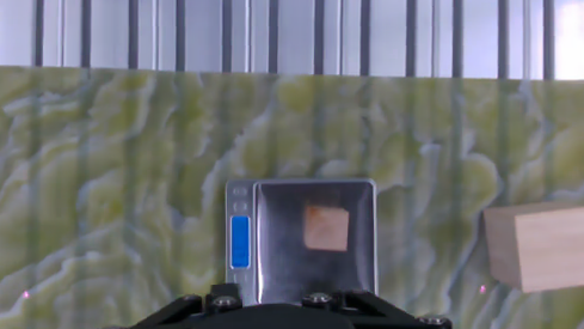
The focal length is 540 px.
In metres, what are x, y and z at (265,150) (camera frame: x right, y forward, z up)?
(-0.023, 0.465, 0.012)

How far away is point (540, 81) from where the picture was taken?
0.48 metres

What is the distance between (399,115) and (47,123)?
0.993 ft

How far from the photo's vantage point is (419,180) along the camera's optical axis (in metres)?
0.47

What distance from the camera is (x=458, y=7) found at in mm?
475

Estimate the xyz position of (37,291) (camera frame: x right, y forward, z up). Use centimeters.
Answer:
(-21.5, 45.4, -10.7)

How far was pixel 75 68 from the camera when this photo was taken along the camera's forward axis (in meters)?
0.46

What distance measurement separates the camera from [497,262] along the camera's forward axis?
1.505 ft

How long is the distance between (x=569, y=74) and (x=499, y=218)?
14.7 cm

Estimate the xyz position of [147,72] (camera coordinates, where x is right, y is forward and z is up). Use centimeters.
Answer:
(-12.4, 45.9, 7.9)

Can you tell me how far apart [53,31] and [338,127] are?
0.26m

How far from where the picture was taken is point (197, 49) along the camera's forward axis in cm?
46.3

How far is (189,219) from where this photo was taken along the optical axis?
0.46 meters

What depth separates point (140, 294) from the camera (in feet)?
1.50

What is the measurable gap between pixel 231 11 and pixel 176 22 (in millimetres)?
48

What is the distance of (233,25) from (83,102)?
5.70 inches

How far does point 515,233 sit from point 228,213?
226 mm

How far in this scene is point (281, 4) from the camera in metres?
0.47
